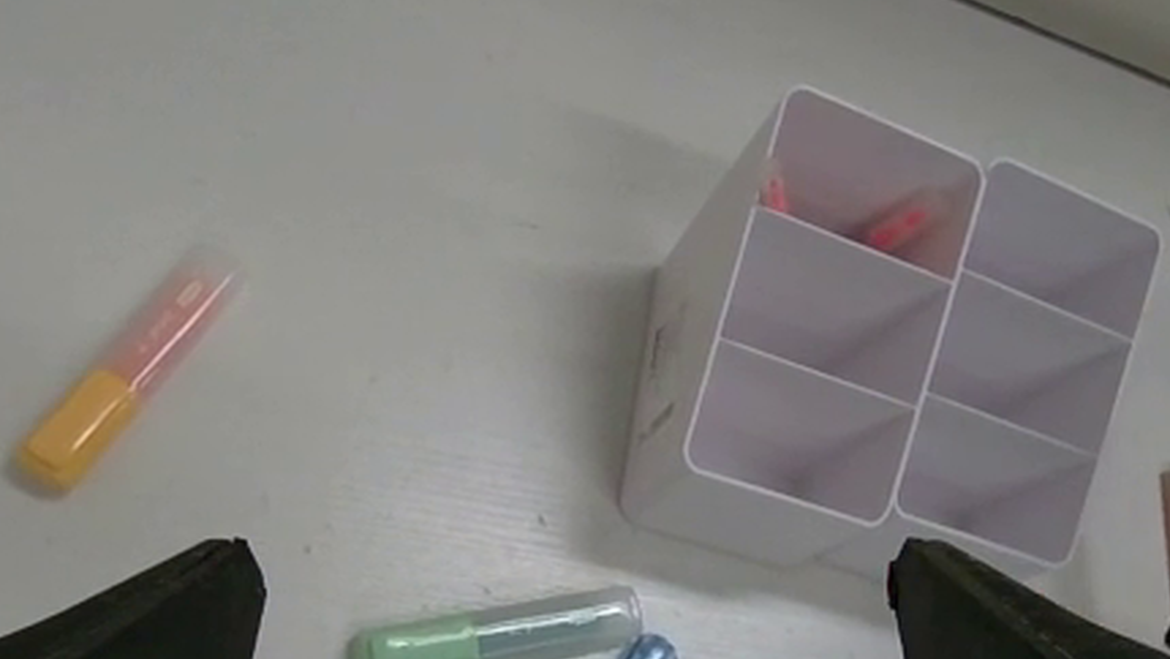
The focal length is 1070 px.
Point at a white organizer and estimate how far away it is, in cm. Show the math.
Pixel: (847, 401)
Edge pixels: (656, 286), (1109, 422)
Size in pixels = √((1109 - 656)² + (422 - 286)²) = 473 px
True size ≈ 21.3 cm
Depth = focal length × true size / size in pixels = 1070 × 21.3 / 473 = 48.2 cm
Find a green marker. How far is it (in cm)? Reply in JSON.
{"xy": [461, 646], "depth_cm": 40.8}
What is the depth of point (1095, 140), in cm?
70.2
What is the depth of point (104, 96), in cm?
45.2
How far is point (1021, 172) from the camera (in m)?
0.451
